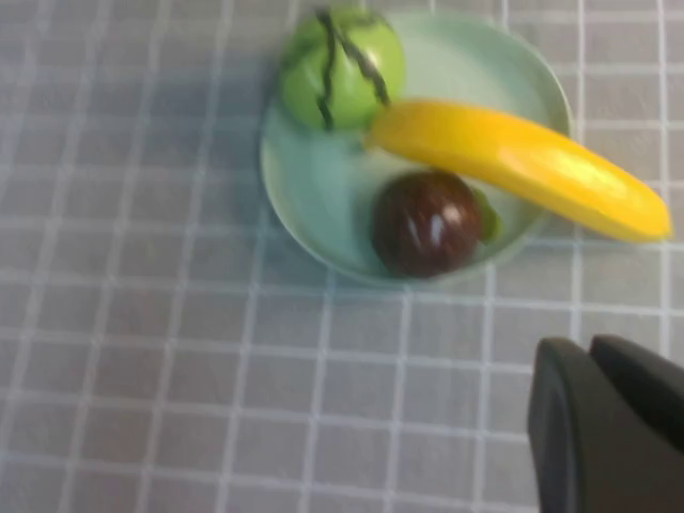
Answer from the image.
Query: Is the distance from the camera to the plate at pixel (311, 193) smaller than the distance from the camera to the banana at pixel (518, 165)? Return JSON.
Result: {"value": false}
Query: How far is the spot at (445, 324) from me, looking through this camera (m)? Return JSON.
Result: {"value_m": 0.387}
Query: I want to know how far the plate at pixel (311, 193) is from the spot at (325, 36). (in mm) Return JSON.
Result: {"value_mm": 98}
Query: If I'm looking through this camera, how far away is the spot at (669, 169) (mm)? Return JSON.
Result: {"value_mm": 393}
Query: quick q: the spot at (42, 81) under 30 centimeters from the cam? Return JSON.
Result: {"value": false}
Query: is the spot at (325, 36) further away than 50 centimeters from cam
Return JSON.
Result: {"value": false}
